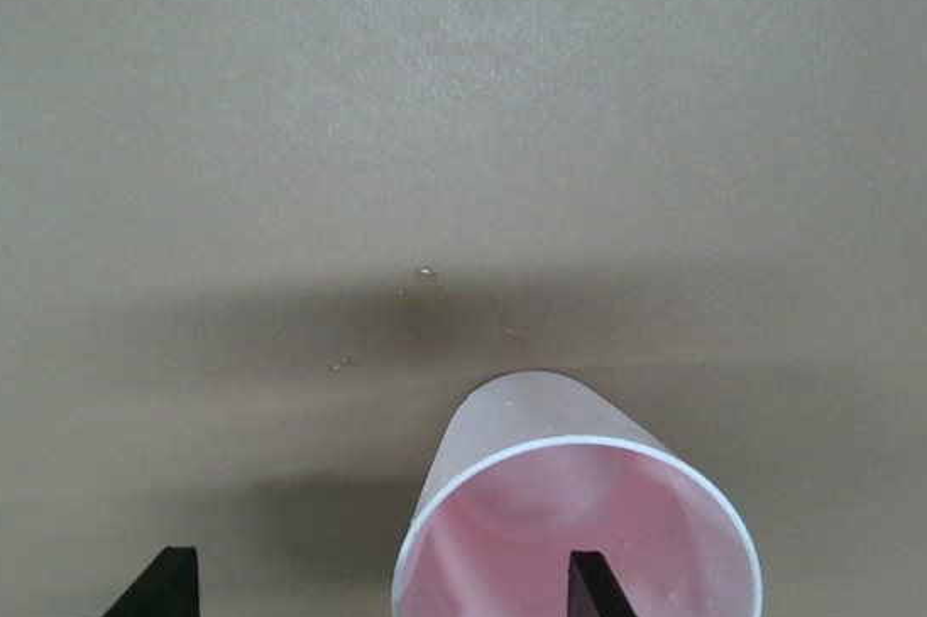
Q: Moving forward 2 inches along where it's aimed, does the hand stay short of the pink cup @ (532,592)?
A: No.
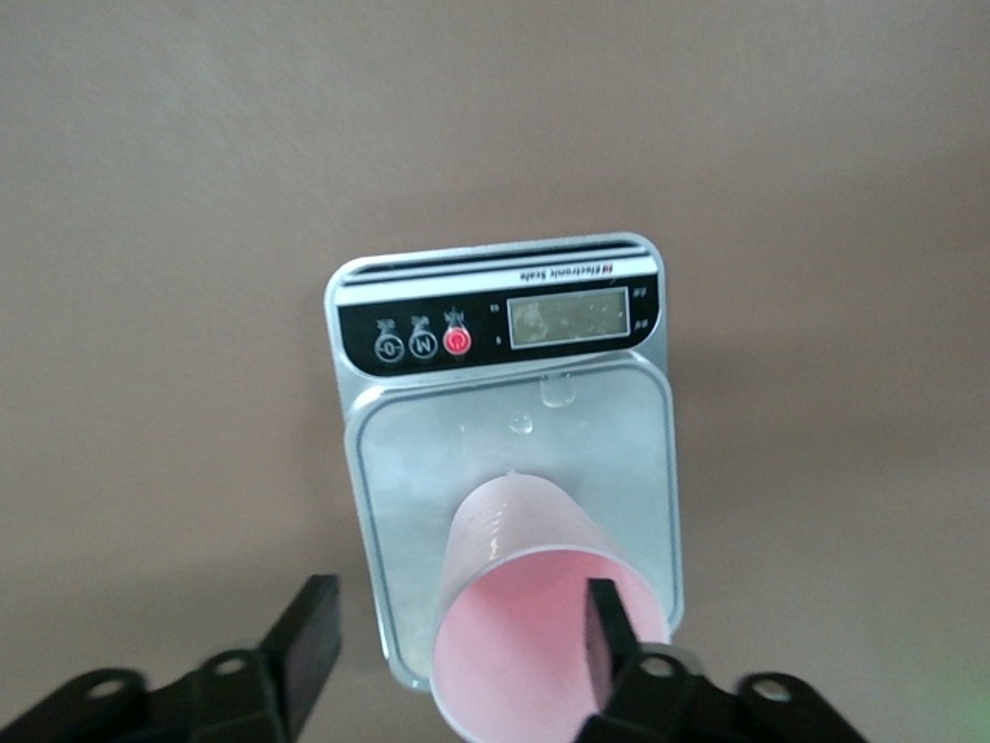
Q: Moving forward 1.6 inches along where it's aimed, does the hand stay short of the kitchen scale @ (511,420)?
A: Yes.
